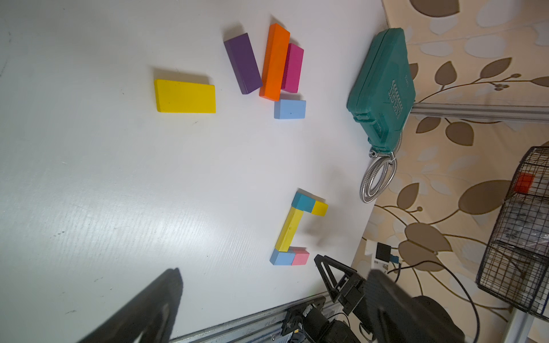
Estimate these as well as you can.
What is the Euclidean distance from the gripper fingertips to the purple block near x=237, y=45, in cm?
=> 23.7 cm
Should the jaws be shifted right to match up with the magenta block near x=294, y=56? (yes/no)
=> Yes
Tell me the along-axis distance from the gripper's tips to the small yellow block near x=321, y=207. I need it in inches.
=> 11.7 in
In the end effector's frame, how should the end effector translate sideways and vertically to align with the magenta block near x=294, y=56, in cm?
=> 3.1 cm to the right; 10.1 cm up
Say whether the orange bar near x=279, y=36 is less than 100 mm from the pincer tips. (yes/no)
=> No
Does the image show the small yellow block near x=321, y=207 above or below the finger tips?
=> Above
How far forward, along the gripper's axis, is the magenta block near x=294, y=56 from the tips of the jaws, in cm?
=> 26.4 cm
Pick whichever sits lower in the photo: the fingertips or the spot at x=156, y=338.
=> The spot at x=156, y=338
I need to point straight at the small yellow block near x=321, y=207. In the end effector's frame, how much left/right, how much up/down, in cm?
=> 11.0 cm to the right; 18.5 cm down
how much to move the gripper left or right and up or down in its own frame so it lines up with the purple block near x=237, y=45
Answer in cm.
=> 4.4 cm to the left; 10.9 cm up
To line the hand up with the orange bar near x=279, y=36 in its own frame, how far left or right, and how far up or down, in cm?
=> 0.7 cm to the right; 12.3 cm up
